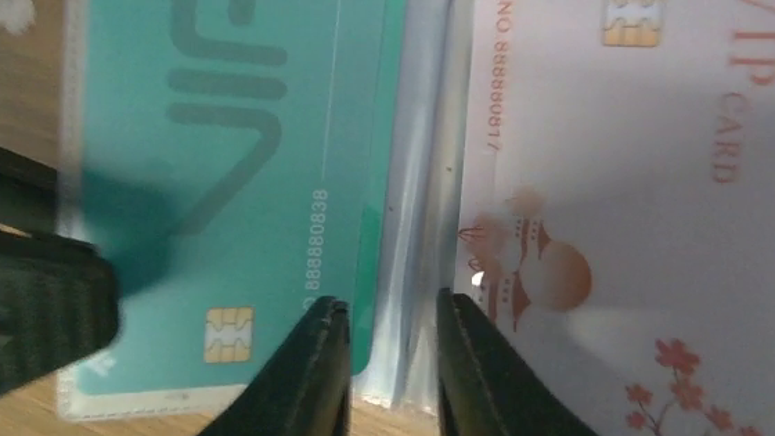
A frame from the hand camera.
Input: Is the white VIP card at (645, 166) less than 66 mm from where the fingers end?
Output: Yes
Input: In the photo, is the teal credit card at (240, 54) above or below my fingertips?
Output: Above.
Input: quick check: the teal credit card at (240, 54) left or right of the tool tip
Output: Left.
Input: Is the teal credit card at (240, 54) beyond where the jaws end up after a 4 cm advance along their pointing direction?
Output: No
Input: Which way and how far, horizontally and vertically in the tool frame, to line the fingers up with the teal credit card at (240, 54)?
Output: 27 mm left, 43 mm up.
